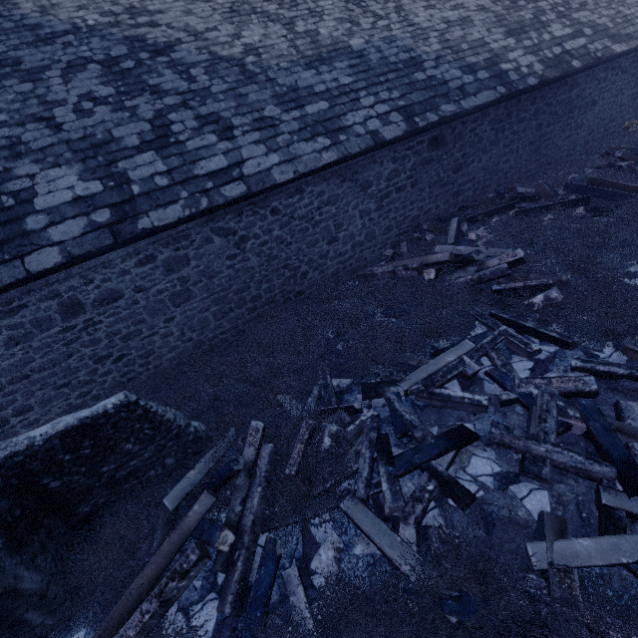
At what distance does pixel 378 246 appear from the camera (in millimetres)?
7988

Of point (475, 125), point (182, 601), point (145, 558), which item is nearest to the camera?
point (182, 601)

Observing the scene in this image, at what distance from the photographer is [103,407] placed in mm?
3605

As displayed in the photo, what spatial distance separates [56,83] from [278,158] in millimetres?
4120

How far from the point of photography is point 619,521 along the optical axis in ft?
9.50

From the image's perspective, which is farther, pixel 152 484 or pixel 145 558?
pixel 152 484

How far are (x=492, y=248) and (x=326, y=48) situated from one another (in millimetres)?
5908

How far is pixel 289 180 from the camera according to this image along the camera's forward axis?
6.04 meters

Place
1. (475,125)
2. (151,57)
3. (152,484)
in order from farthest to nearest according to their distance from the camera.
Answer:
(475,125) > (151,57) > (152,484)

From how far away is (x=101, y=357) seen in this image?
18.7ft

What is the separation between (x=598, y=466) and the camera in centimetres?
324

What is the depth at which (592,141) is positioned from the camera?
435 inches

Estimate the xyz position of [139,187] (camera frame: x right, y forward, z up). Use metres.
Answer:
(-3.03, 5.36, 2.20)

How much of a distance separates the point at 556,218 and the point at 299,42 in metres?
7.17

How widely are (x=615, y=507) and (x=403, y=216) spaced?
6.68 meters

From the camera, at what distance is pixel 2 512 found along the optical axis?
10.4 feet

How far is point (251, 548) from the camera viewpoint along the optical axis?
11.2ft

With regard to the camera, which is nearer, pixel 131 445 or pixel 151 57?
pixel 131 445

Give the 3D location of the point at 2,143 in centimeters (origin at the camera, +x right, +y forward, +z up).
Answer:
(-514, 518, 285)

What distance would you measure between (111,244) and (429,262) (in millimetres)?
5887

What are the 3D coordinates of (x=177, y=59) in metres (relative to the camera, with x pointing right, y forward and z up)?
(-2.83, 6.41, 5.22)

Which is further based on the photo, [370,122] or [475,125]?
[475,125]

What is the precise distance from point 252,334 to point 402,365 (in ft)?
10.2
